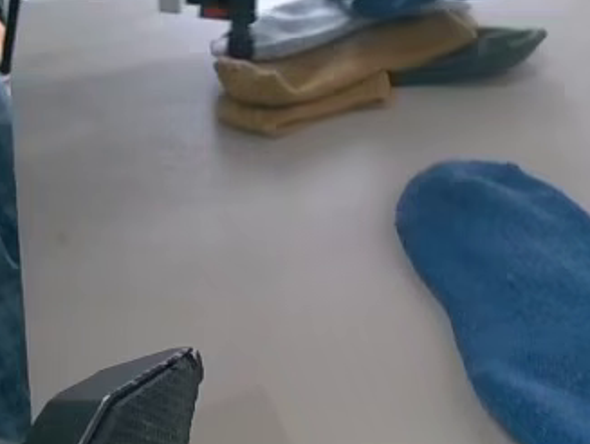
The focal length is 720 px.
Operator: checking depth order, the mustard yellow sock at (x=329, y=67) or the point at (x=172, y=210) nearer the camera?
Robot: point at (x=172, y=210)
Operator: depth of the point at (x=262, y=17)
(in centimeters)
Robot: 43.1
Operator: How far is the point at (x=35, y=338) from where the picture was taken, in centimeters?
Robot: 26.9
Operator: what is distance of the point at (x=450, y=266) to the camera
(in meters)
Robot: 0.259
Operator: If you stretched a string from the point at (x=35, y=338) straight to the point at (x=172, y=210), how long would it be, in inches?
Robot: 3.3
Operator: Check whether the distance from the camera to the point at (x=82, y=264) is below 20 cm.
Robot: no
